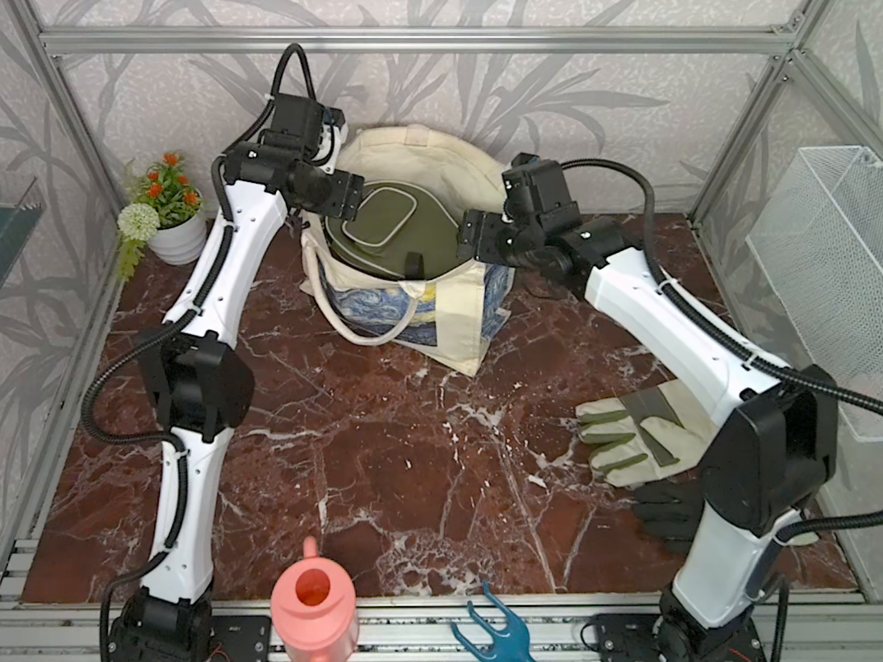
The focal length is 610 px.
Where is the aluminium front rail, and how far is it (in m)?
(873, 639), 0.769 m
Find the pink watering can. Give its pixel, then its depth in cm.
(315, 622), 66.9 cm
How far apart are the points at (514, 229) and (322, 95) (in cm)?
49.3
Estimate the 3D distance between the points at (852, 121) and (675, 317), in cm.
55.4
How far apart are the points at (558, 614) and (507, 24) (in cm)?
86.1
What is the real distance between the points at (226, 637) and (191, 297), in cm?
45.7
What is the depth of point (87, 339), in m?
1.102
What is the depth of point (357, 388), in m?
0.990
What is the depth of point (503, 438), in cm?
93.4
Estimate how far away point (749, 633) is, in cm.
75.7
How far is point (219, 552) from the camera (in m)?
0.826
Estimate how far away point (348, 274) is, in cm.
82.4
